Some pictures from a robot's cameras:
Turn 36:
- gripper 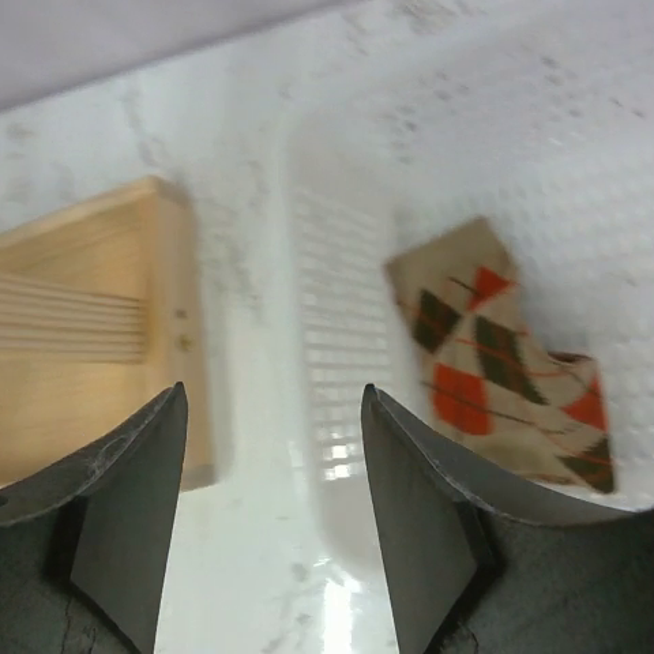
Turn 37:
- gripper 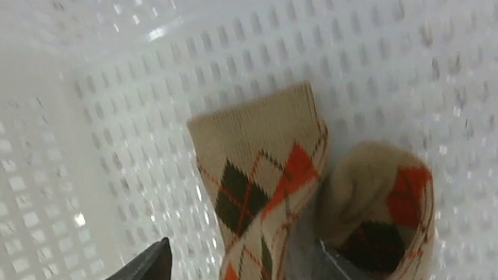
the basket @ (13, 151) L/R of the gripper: Left.
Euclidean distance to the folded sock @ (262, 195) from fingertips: 0.080 meters.
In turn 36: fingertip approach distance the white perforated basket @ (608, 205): 0.175 meters.
